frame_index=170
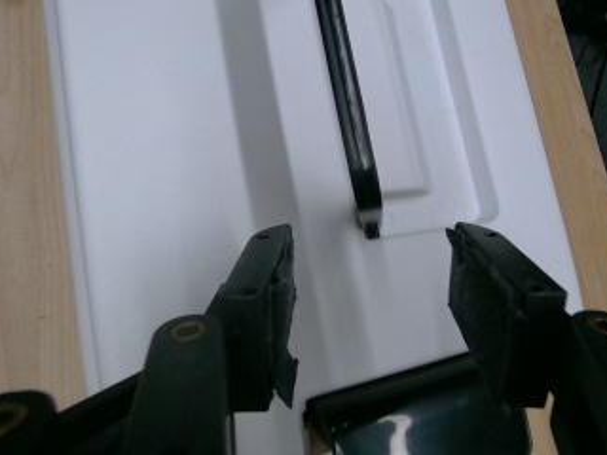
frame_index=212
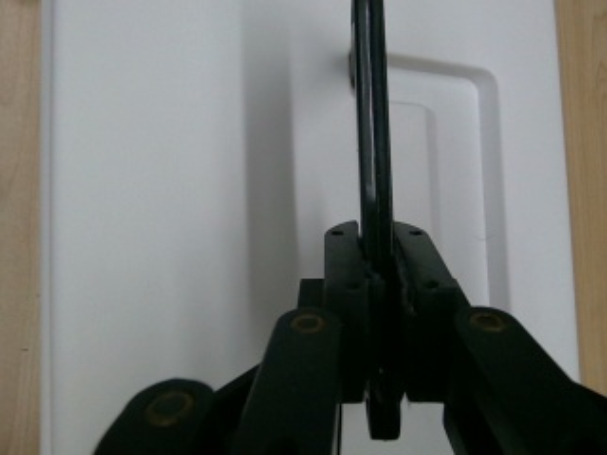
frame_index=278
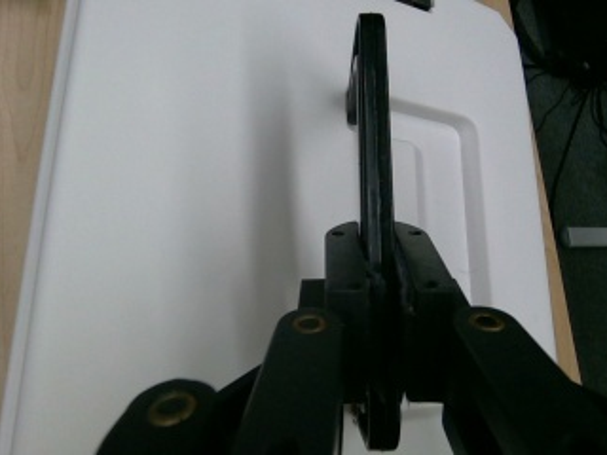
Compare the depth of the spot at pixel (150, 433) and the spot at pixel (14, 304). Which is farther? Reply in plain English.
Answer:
That's the spot at pixel (14, 304).
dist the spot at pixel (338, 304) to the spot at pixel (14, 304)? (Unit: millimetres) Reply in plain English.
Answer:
approx 271 mm
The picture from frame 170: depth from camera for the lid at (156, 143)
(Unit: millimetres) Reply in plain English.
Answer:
That's 266 mm.
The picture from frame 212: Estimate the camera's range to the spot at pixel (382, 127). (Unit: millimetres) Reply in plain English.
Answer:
It's roughly 94 mm from the lens.
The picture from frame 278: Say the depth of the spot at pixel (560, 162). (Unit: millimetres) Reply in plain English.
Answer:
Roughly 1346 mm.
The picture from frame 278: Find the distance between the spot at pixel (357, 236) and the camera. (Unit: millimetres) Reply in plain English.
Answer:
The camera is 106 mm from the spot at pixel (357, 236).
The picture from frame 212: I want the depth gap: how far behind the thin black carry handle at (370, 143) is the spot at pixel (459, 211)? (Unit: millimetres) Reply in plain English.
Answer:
Just about 209 mm.
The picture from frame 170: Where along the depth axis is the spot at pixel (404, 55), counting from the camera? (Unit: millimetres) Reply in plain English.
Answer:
Looks like 328 mm.
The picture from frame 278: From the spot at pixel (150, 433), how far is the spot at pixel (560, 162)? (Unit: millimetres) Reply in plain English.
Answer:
Approximately 1598 mm.
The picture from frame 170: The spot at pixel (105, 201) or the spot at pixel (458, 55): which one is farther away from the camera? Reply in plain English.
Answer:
The spot at pixel (458, 55) is deeper.
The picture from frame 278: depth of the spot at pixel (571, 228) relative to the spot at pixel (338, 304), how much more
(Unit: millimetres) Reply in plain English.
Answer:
1200 mm.
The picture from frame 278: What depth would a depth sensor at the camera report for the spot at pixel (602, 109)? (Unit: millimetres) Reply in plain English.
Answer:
Depth: 1447 mm.
